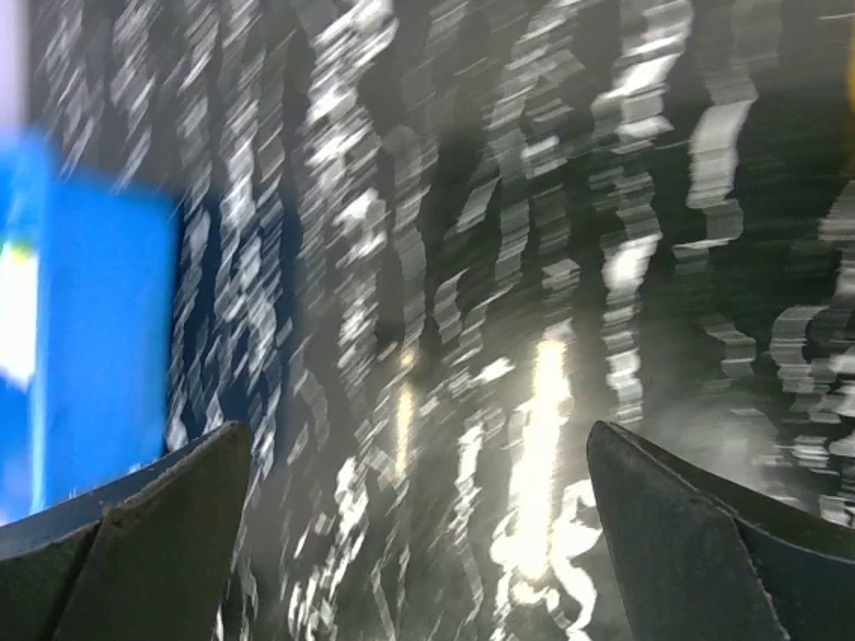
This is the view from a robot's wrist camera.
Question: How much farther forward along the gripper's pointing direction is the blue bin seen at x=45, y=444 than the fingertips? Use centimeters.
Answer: 15.8 cm

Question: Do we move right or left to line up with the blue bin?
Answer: left

